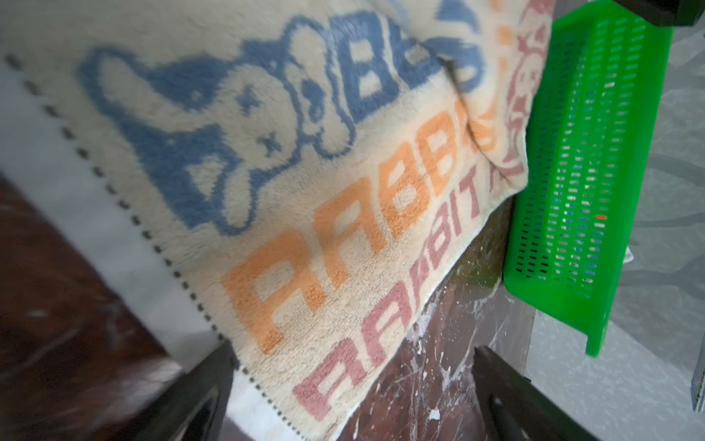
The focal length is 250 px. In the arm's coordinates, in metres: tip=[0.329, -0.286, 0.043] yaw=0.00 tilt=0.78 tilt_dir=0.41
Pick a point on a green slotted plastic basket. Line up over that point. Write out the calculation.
Green slotted plastic basket: pixel (596, 103)
Where the gripper would land: (306, 327)
Error right in the image: about 0.285 m
Error up in the image: about 0.125 m
Image right, in the arm's axes = (cos(yaw), sin(yaw)) = (cos(0.00), sin(0.00)) = (1.000, 0.000)
Image up, in the arm's axes = (-sin(yaw), cos(yaw)) = (0.000, 1.000)
Move = error right * image right + error up * image up = 0.285 * (1.000, 0.000) + 0.125 * (0.000, 1.000) = (0.285, 0.125) m
New position = tip + move = (0.329, -0.286) + (0.285, 0.125) = (0.614, -0.161) m
Distance to move = sqrt(0.285^2 + 0.125^2) = 0.311 m
Lined up before the move (within 0.02 m)? 0.311 >= 0.02, so no
